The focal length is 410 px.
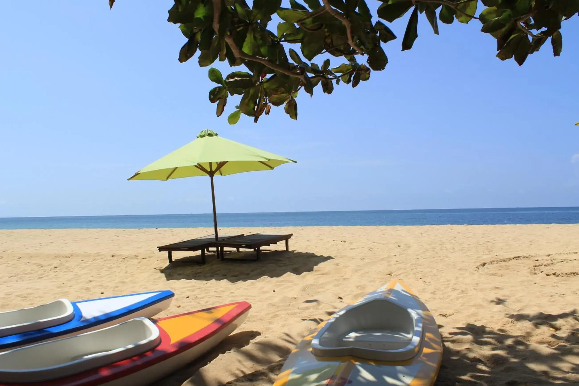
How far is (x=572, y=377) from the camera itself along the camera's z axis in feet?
8.24

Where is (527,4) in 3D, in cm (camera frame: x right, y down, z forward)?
(108, -86, 184)

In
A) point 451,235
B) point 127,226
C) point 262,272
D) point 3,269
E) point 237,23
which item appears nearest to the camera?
point 237,23

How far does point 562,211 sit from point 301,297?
7596cm

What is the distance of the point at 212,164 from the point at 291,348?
5.09m

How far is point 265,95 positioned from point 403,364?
2.04 m

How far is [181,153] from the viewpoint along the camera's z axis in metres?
6.78

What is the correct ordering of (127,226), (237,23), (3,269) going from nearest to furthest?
1. (237,23)
2. (3,269)
3. (127,226)

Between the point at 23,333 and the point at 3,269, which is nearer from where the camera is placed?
the point at 23,333

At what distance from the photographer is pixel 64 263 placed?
7.74 m

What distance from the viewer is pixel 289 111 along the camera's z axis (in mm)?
3332

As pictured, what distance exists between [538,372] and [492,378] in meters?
0.32

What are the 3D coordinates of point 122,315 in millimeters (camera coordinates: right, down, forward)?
(-1455, 1069, 3549)

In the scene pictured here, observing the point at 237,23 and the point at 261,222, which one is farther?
the point at 261,222

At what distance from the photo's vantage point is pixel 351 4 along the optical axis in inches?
82.9

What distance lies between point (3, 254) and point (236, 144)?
6241 mm

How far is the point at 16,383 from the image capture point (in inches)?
85.9

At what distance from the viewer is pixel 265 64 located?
2507mm

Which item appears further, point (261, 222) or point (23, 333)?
point (261, 222)

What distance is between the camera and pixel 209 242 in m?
6.91

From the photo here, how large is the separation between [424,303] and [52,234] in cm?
1571

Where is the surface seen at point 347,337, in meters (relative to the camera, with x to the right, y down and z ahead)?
(0.42, 1.04, 2.92)

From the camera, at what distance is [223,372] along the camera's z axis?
2854mm
